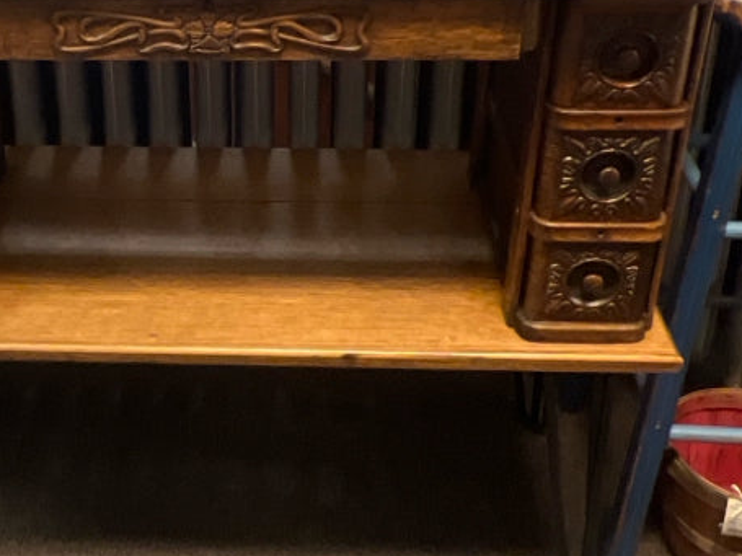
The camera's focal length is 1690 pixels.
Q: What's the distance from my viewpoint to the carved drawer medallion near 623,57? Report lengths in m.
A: Depth: 1.42 m.
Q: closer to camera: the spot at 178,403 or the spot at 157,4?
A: I'd say the spot at 157,4.
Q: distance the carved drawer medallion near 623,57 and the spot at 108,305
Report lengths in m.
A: ~0.53 m
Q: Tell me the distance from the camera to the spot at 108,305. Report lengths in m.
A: The camera is 1.60 m from the spot at 108,305.
